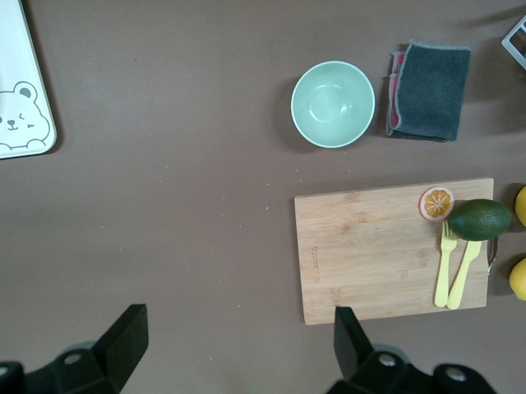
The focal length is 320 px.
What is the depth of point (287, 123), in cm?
50.7
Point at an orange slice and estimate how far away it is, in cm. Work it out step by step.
Location: (437, 200)
Endpoints: (419, 203), (453, 203)
Span in pixels = 453 - 419 = 34 px
Actual span ≈ 5.5 cm
Depth = focal length * actual span / span in pixels = 320 * 5.5 / 34 = 51.8 cm
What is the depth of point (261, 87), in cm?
49.5
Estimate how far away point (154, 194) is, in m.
0.531
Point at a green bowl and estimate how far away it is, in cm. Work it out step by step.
Location: (333, 96)
Endpoints: (332, 61), (332, 147)
Span in pixels = 147 - 61 = 86 px
Actual span ≈ 11.9 cm
Depth = focal length * actual span / span in pixels = 320 * 11.9 / 86 = 44.3 cm
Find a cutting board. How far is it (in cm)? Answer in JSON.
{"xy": [370, 250], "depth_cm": 54.0}
